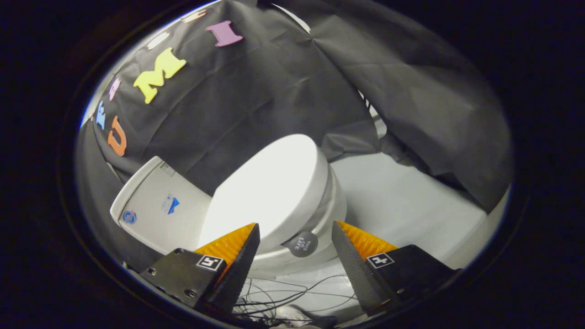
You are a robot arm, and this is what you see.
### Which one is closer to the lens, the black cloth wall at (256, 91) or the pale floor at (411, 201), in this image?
the pale floor

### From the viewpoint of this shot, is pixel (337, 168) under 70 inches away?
yes

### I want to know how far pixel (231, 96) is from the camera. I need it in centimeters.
~72.0 centimeters

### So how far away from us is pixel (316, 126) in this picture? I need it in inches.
~36.2 inches

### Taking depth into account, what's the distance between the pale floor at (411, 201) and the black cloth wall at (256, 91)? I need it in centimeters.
~105.5 centimeters

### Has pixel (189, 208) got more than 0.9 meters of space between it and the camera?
no

